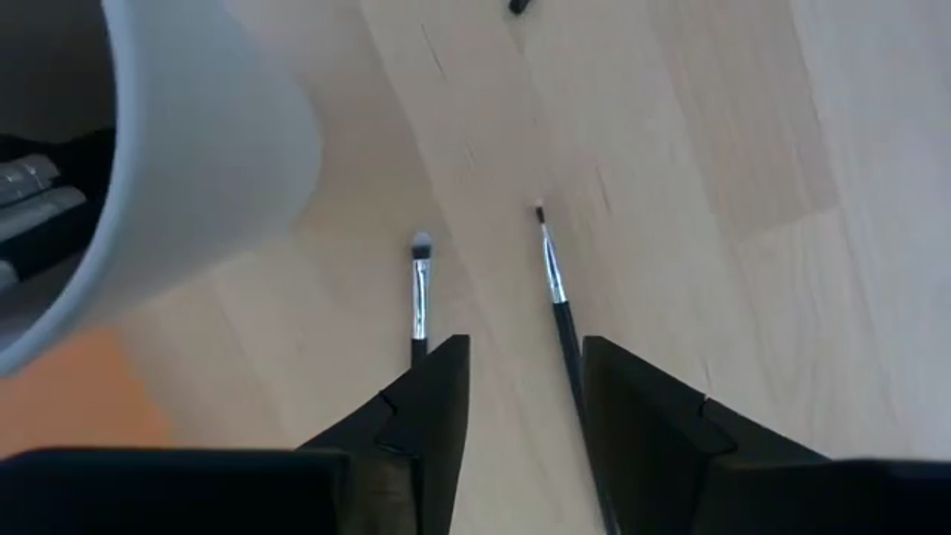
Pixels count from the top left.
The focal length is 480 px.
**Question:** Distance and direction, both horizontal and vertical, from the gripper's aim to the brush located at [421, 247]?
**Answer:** 32mm to the left, then 3mm up.

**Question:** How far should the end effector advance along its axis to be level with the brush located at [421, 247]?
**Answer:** 76mm.

